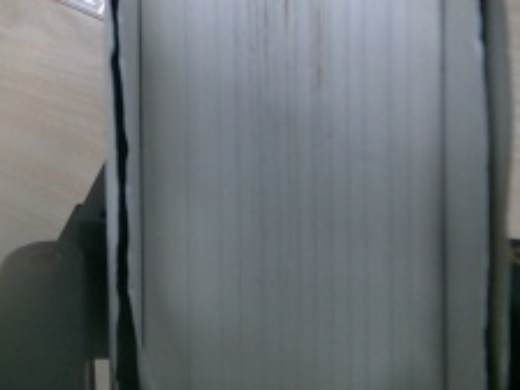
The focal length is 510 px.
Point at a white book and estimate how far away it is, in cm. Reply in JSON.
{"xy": [302, 230], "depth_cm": 6.4}
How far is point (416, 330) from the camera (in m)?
0.063
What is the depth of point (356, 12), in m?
0.062
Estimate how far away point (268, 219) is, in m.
0.064
